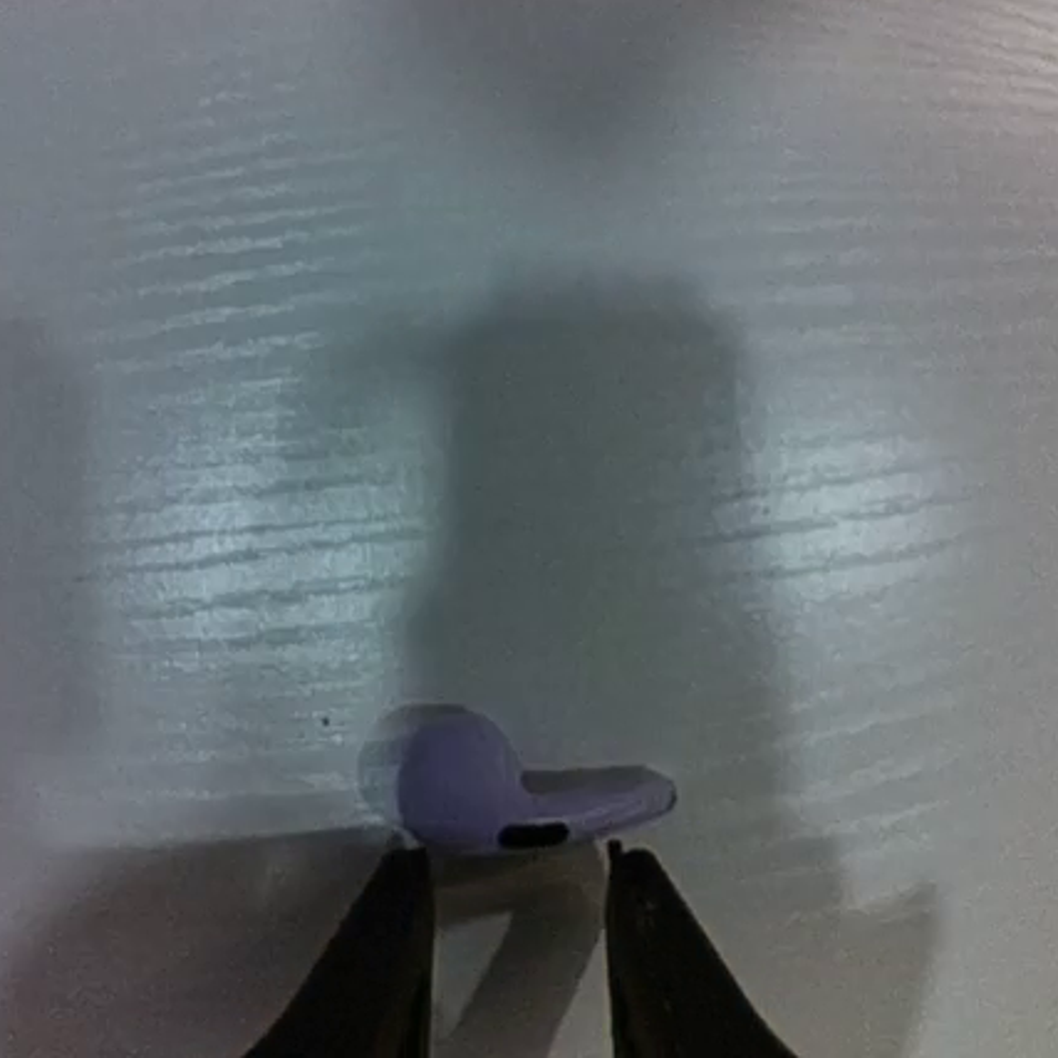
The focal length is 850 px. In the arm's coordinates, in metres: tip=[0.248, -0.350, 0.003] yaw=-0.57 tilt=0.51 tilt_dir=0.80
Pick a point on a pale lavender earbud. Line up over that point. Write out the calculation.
Pale lavender earbud: at (469, 799)
Going straight down, the gripper lands at: (515, 880)
Offset right in the image ≈ -0.006 m
Offset up in the image ≈ 0.013 m
Image right, in the arm's axes = (cos(yaw), sin(yaw)) = (cos(-0.57), sin(-0.57)) = (0.842, -0.540)
Image up, in the arm's axes = (-sin(yaw), cos(yaw)) = (0.540, 0.842)
Move = offset right × image right + offset up × image up = -0.006 × (0.842, -0.540) + 0.013 × (0.540, 0.842) = (0.002, 0.014) m
New position = tip + move = (0.248, -0.350) + (0.002, 0.014) = (0.250, -0.336) m
Distance to move = √(0.002² + 0.014²) = 0.014 m
Lined up to begin with (within 0.02 m)? 0.014 < 0.02, so yes
